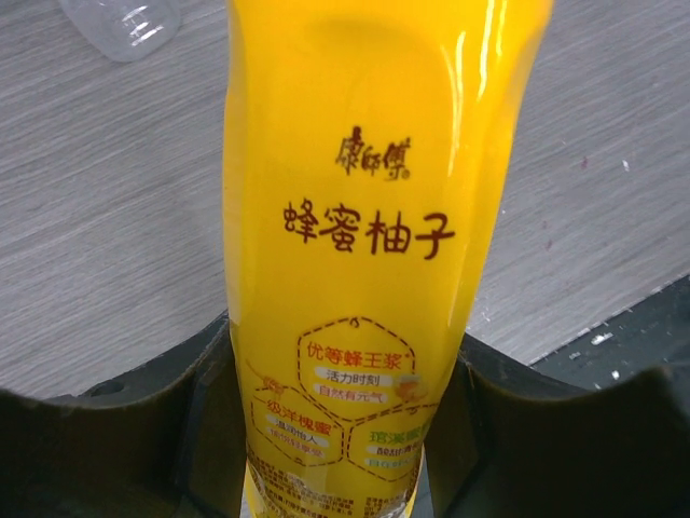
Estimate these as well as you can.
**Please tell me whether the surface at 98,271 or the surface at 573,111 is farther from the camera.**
the surface at 573,111

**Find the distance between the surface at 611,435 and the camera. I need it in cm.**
4.2 cm

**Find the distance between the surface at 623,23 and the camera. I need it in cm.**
34.3 cm

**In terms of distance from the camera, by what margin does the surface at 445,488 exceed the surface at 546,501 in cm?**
3.7 cm

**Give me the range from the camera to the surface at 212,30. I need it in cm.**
30.2 cm

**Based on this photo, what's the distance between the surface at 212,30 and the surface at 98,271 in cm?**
18.7 cm

